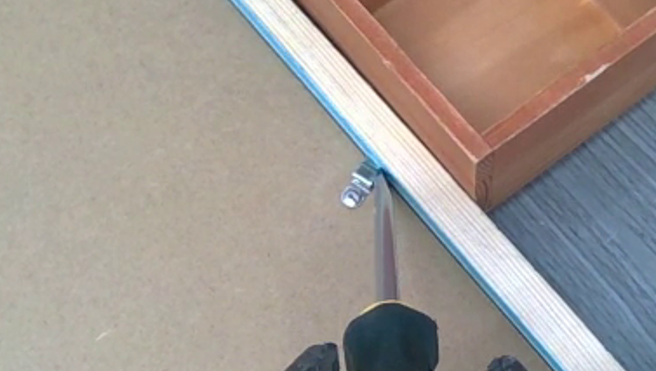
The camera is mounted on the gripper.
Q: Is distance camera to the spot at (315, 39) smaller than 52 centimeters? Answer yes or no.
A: Yes
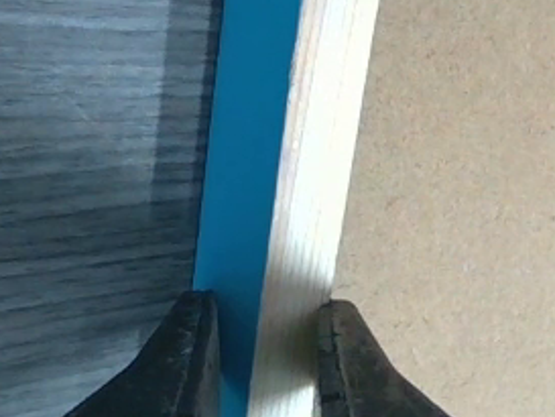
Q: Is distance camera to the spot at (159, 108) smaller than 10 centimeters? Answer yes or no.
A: No
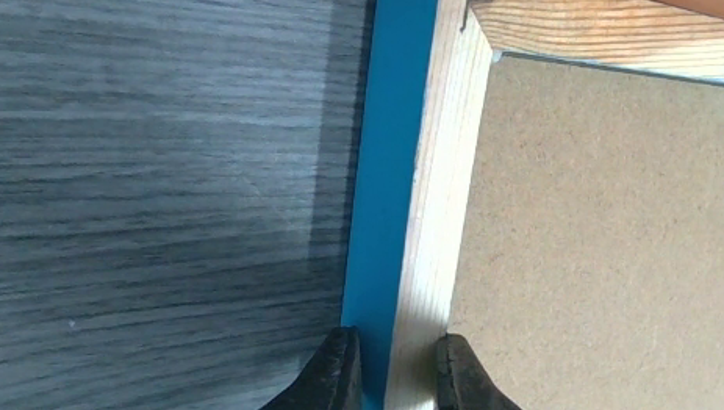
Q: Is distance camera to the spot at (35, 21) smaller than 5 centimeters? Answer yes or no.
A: No
